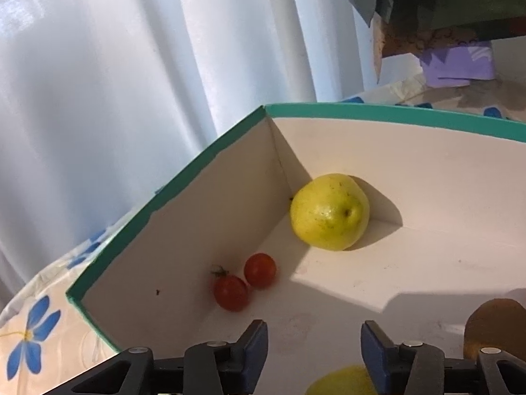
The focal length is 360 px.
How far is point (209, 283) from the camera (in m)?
0.268
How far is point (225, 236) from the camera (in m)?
0.274
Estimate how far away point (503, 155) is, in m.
0.203
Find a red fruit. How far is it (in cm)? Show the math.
Location: (259, 270)
Opposite edges: (260, 253), (260, 288)
Size in the image = 288 - 253 = 35 px
True size ≈ 2.8 cm
Distance = focal length · true size / size in the image = 360 · 2.8 / 35 = 28.8 cm
